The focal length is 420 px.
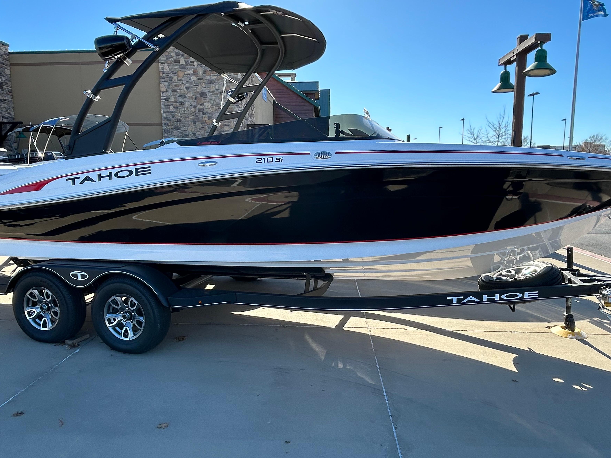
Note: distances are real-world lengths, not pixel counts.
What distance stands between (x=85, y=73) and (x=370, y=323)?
13476mm

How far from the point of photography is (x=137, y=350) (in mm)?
3486

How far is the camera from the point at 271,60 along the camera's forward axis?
4.85m

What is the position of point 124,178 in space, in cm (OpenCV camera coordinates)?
(-143, -40, 330)

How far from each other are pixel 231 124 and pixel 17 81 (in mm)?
9766

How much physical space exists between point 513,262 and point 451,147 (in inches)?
48.4

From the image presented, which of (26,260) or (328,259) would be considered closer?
(328,259)

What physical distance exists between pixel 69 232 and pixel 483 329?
3.90m

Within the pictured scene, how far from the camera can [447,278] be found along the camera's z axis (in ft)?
11.7

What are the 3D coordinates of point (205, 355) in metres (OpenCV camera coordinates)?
(-0.83, 1.06, 3.49)

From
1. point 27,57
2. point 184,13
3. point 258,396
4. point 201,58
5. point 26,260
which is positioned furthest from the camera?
point 27,57

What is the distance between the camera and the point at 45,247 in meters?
3.82

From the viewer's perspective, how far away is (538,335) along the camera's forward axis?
3840 mm

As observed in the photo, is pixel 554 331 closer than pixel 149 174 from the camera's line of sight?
No

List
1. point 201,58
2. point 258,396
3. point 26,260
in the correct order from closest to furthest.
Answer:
point 258,396 < point 26,260 < point 201,58

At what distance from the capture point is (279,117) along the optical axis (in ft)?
64.9

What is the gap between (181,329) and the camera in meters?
4.08

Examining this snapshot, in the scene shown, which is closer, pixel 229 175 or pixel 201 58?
pixel 229 175

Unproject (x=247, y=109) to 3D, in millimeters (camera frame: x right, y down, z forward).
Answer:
(-690, -1428, 4975)

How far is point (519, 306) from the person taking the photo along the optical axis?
463cm

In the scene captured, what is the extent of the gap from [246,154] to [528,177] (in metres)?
2.04

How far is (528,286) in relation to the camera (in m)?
3.24

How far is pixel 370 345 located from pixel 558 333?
5.78 ft
